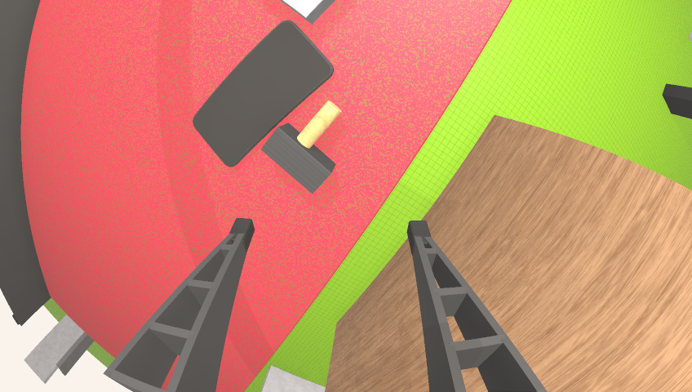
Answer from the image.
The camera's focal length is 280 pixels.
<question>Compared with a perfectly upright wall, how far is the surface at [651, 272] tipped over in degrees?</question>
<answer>0</answer>
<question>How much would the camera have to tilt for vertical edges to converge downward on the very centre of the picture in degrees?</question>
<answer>22</answer>
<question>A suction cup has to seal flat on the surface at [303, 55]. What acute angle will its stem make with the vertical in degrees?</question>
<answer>0</answer>
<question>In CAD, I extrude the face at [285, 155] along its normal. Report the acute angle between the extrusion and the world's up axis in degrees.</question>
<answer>0</answer>
